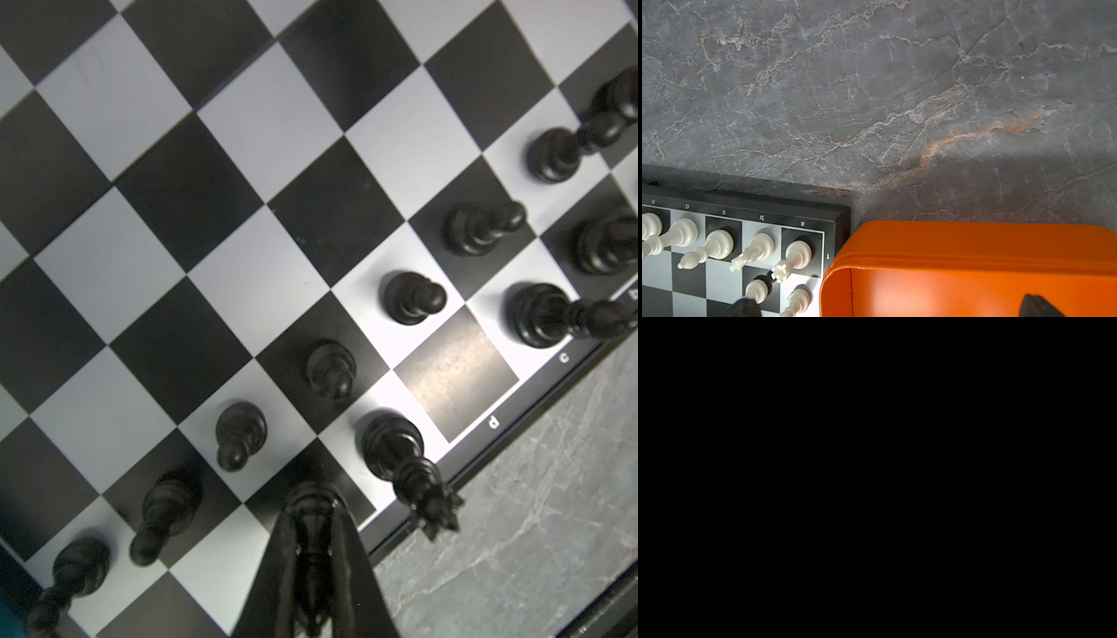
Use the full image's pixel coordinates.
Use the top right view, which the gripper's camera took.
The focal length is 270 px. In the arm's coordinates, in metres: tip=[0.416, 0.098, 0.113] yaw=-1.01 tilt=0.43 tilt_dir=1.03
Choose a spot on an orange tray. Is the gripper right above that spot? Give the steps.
Orange tray: at (972, 246)
Spot straight below the gripper: (907, 244)
Error right in the image ≈ 0.035 m
Error up in the image ≈ -0.002 m
Image right, in the arm's axes = (cos(yaw), sin(yaw)) = (cos(-1.01), sin(-1.01)) = (0.532, -0.847)
Image up, in the arm's axes = (-sin(yaw), cos(yaw)) = (0.847, 0.532)
Move = error right × image right + error up × image up = 0.035 × (0.532, -0.847) + (-0.002) × (0.847, 0.532) = (0.017, -0.031) m
Target = tip + move = (0.416, 0.098) + (0.017, -0.031) = (0.433, 0.067) m
Length of the move = √(0.017² + (-0.031)²) = 0.035 m
Lined up (within 0.02 m)? 0.035 ≥ 0.02, so no
